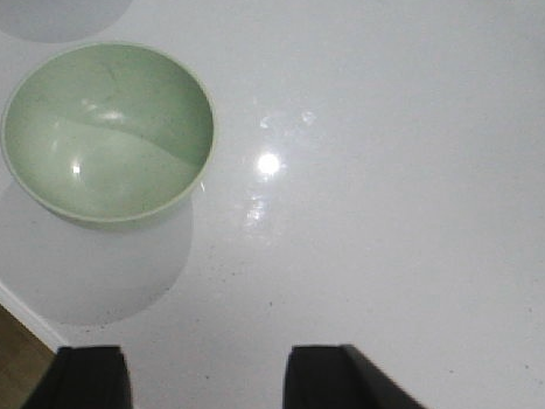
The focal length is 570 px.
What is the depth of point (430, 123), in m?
0.45
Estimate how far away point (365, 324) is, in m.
0.38
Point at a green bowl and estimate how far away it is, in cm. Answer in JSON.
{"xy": [107, 133], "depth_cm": 42.7}
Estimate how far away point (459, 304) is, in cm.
38.6
